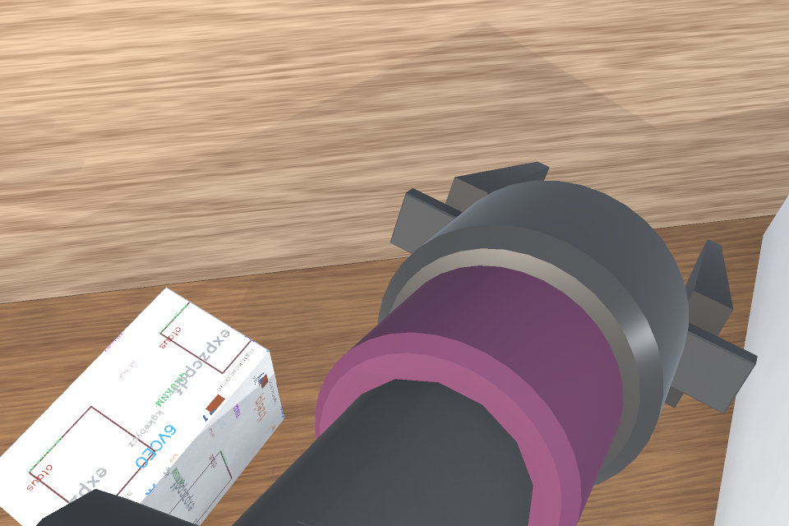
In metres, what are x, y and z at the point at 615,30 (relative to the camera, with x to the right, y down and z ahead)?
(0.163, -0.171, 0.609)

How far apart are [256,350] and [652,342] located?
238 millimetres

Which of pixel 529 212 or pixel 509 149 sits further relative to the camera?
pixel 509 149

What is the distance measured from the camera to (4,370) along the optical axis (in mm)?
468

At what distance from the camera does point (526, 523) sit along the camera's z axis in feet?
0.523

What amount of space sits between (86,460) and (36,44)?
1.025 ft

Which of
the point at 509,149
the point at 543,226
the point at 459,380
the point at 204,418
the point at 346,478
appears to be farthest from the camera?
the point at 509,149

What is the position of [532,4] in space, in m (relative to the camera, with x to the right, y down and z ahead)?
(0.097, -0.181, 0.577)

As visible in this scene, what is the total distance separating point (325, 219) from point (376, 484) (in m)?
0.615

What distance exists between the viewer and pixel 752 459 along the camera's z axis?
0.395m

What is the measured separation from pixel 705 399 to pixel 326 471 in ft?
0.454

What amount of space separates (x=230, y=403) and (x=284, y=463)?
0.244ft

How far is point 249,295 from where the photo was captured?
19.65 inches

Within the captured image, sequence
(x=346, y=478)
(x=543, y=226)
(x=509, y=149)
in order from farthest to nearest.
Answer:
(x=509, y=149) → (x=543, y=226) → (x=346, y=478)

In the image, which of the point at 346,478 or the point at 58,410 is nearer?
the point at 346,478

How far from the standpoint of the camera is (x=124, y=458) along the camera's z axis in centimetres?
35.8

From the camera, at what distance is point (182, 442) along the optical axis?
0.363m

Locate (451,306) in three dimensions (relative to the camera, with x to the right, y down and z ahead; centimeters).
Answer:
(1.2, 0.9, 17.1)

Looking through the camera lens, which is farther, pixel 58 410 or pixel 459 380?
pixel 58 410

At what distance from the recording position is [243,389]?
0.386m

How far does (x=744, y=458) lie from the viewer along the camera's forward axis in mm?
409

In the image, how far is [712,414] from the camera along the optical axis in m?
0.459
